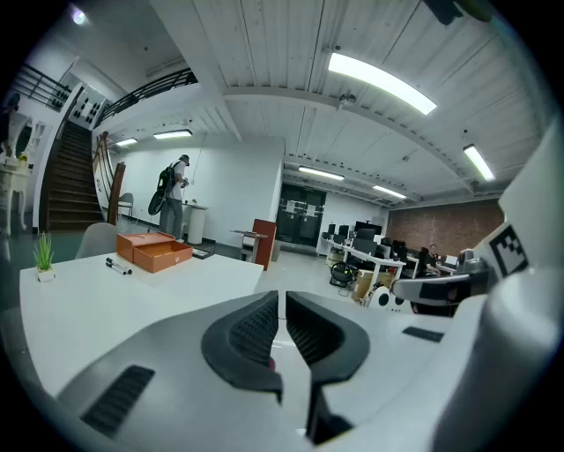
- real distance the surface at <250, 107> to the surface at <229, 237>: 2.6 m
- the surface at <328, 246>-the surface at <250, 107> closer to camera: the surface at <250, 107>
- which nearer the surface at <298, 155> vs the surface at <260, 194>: the surface at <260, 194>
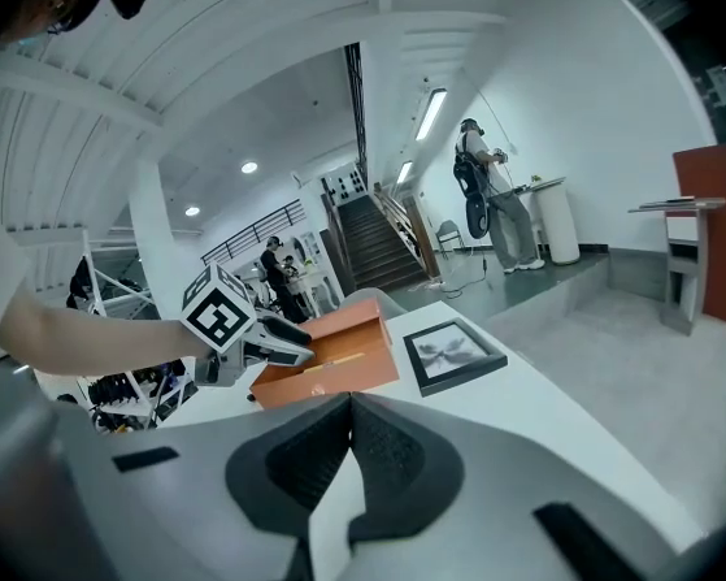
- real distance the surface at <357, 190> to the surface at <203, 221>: 6.7 m
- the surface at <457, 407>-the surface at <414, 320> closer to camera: the surface at <457, 407>
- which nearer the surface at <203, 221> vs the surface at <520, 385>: the surface at <520, 385>
